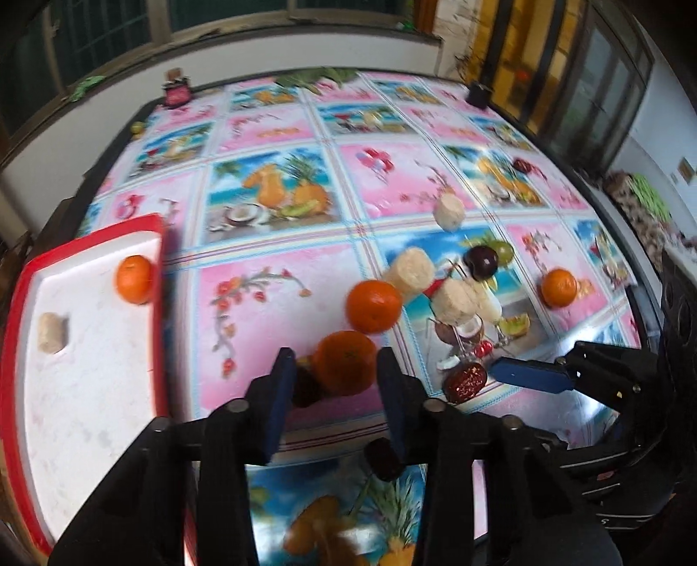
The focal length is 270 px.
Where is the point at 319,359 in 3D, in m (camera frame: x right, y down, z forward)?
(-0.009, 0.040, 0.139)

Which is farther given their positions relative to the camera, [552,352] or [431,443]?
[552,352]

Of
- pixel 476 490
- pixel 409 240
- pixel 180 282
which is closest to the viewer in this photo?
pixel 476 490

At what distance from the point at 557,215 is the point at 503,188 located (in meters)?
0.095

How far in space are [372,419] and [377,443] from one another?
0.063ft

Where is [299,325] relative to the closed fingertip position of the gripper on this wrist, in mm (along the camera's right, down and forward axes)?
(-23, -9, 45)

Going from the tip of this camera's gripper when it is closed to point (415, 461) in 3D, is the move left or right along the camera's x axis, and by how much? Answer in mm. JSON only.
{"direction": "right", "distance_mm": 24}

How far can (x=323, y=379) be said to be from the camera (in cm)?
13.8

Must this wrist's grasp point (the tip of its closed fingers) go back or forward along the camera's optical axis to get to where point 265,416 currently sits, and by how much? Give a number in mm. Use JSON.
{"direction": "back", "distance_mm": 58}

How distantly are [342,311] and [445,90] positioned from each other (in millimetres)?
648

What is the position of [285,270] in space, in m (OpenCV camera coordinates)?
(-0.037, -0.011, 0.198)

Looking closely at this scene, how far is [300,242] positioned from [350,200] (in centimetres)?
6.8

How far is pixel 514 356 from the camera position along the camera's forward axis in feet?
0.543

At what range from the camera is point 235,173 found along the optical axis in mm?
260

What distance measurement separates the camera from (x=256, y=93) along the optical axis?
0.411m

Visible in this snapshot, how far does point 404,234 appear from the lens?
0.221 m

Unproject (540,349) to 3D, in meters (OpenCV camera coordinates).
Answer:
(0.168, 0.053, 0.168)

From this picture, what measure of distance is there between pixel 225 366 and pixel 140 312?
8.4 centimetres

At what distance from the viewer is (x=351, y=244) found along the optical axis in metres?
0.213

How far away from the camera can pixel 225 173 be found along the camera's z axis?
26.1cm

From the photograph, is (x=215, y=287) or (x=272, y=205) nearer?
(x=215, y=287)

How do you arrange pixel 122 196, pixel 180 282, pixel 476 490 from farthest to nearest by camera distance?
1. pixel 122 196
2. pixel 180 282
3. pixel 476 490

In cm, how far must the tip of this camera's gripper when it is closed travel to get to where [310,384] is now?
2.8

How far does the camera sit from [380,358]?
0.110 m

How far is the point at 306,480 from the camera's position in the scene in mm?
123

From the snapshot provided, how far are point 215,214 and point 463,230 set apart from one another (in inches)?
9.16

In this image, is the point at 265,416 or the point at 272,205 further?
the point at 272,205
